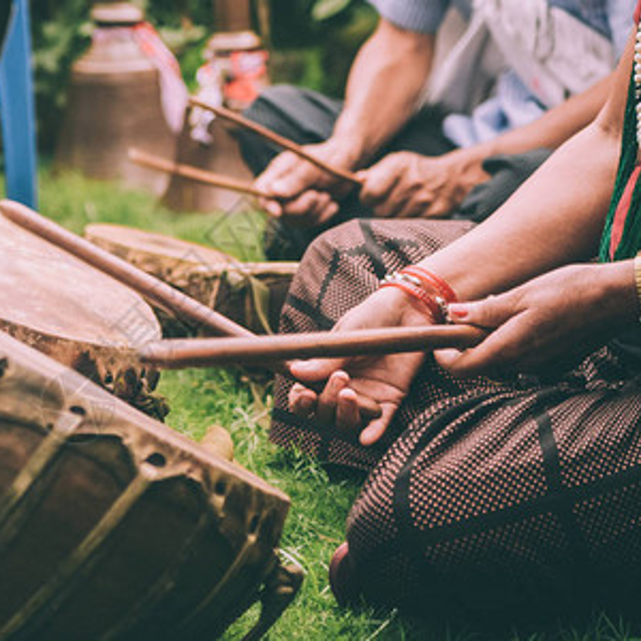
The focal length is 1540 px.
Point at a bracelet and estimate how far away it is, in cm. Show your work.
Position in the image: (424, 289)
Endpoints: (396, 272), (447, 304)
Size in pixels = √((447 - 396)² + (304 - 272)²) = 60 px
Physical size ≈ 5.2 cm
Distance = focal length · physical size / size in pixels = 1540 · 5.2 / 60 = 133.5 cm
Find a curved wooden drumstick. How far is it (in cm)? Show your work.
Position in the image: (306, 347)
Endpoints: (139, 355), (486, 334)
Size in pixels = √((486 - 139)² + (355 - 334)²) = 348 px
Physical size ≈ 24.6 cm
Distance = focal length · physical size / size in pixels = 1540 · 24.6 / 348 = 108.9 cm
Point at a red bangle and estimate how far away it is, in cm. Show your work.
Position in the image: (417, 295)
Endpoints: (389, 276), (443, 317)
Size in pixels = √((443 - 389)² + (317 - 276)²) = 68 px
Physical size ≈ 5.8 cm
Distance = focal length · physical size / size in pixels = 1540 · 5.8 / 68 = 131.4 cm
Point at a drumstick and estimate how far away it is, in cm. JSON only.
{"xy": [135, 278], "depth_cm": 128.9}
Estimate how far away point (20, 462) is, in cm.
104.9
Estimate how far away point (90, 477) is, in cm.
105.1
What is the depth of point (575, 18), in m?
1.773
